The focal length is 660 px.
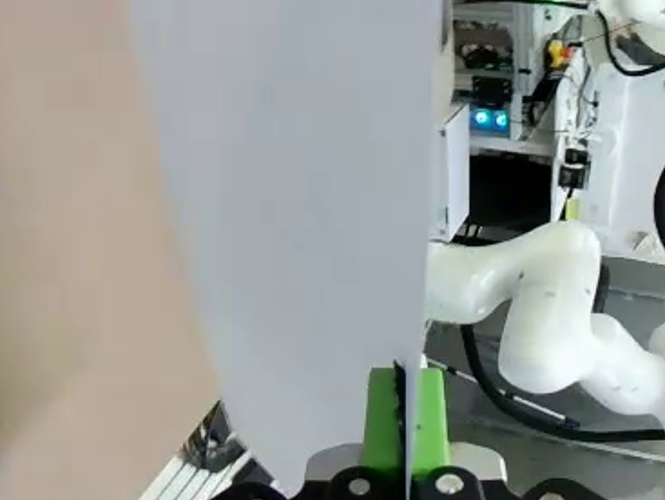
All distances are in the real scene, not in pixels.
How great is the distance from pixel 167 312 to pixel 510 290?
550mm

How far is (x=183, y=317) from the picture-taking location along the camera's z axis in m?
0.498

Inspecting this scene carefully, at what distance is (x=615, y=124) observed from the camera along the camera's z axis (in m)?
2.212

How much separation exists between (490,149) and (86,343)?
2491 mm

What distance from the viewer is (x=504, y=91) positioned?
7.499 feet

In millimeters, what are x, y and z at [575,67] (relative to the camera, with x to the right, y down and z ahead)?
(895, -668, 2234)

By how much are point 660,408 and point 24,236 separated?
3.154ft

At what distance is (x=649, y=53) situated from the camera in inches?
78.26

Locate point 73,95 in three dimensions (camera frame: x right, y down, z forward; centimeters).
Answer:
(-15.6, -8.9, 36.1)

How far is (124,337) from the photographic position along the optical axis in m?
0.442

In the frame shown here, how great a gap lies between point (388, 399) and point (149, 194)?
34.6cm

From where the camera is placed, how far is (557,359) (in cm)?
81.1

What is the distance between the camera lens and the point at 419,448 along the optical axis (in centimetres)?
11.4

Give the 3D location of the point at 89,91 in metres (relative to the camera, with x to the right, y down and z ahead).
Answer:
(-0.150, -0.094, 0.373)

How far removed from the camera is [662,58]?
6.465ft

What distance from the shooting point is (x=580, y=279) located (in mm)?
846

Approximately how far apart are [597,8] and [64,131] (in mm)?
2098
